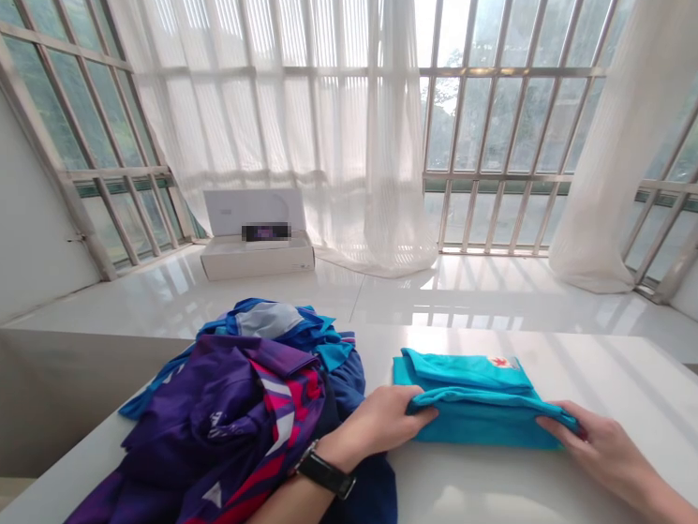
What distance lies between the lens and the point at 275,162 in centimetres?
111.9

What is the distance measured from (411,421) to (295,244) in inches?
36.01

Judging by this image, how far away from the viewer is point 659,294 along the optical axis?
2.487ft

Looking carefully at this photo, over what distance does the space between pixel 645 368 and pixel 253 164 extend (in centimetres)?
133.7

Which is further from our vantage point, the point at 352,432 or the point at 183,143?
the point at 183,143

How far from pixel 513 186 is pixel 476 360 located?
921 mm

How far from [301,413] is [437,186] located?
1.037 metres

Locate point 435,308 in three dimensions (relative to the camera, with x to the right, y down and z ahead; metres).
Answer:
(0.440, 0.310, 1.429)

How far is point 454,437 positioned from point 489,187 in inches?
40.78

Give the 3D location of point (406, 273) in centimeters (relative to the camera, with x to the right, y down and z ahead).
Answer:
(21.3, 5.4, 103.7)

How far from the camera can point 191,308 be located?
163.8 centimetres

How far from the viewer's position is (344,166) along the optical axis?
1024mm

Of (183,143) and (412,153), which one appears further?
(183,143)

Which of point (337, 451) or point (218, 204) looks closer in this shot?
point (337, 451)

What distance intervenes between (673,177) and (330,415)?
1165mm

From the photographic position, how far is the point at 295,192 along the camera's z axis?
113.7cm

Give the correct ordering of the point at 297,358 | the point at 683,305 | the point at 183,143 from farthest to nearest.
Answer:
the point at 183,143
the point at 683,305
the point at 297,358

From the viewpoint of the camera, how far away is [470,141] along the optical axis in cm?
101.2

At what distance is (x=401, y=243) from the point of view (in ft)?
3.617

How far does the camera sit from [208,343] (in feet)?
1.459

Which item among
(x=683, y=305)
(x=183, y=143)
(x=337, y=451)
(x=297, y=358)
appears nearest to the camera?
(x=337, y=451)

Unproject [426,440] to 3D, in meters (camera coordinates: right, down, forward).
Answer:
(0.098, 0.294, 0.367)

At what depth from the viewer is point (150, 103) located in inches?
39.89
